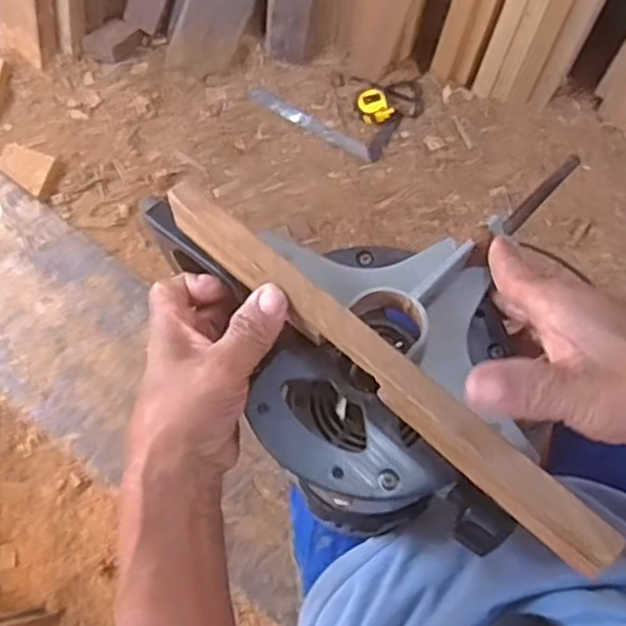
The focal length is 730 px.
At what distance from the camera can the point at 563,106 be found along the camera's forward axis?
56.18 inches

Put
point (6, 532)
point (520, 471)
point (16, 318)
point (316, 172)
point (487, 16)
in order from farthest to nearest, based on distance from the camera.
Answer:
point (316, 172) → point (487, 16) → point (6, 532) → point (16, 318) → point (520, 471)

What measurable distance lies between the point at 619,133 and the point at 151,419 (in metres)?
1.259

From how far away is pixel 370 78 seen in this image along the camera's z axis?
1492 millimetres

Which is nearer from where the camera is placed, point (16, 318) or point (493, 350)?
point (493, 350)

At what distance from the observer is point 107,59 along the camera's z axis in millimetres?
1488

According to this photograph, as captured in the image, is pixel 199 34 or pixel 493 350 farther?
pixel 199 34

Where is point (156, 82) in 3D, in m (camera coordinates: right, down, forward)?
(-0.319, -0.472, 1.483)

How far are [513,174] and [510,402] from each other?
1163 mm

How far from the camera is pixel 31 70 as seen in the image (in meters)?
1.482

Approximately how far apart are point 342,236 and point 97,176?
490 millimetres

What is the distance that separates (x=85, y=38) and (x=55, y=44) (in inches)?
2.39

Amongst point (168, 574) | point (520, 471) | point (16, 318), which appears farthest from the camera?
point (16, 318)

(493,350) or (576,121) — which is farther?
(576,121)

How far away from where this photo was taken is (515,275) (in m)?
0.387

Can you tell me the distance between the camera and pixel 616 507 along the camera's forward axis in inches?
20.71

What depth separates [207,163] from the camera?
1430mm

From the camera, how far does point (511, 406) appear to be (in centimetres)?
32.3

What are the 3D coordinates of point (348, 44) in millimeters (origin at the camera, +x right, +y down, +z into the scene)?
(72, -543, 1459)

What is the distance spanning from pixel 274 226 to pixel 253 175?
109mm

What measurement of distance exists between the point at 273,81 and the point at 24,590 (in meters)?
1.043

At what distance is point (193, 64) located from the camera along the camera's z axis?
1458mm

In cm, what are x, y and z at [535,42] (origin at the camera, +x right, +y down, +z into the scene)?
(40.6, -49.4, 130.6)
